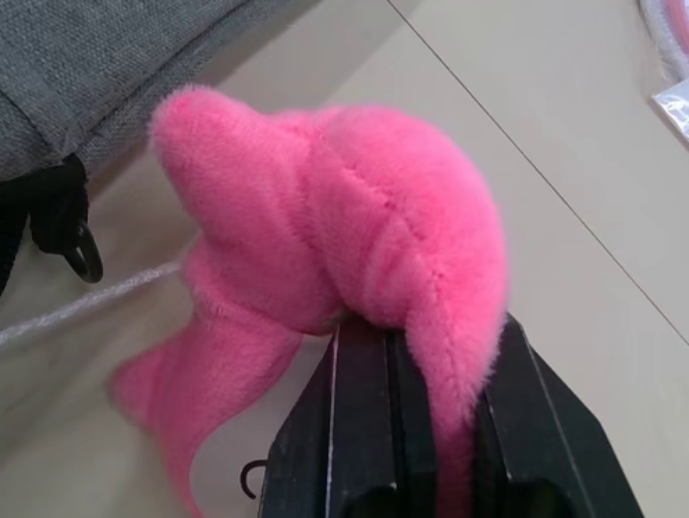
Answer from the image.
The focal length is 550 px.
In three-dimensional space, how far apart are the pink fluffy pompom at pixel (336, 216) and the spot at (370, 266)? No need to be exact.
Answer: ~9 mm
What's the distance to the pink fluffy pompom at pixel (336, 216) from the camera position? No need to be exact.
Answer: ~75 mm
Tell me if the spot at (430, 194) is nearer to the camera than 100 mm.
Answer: Yes
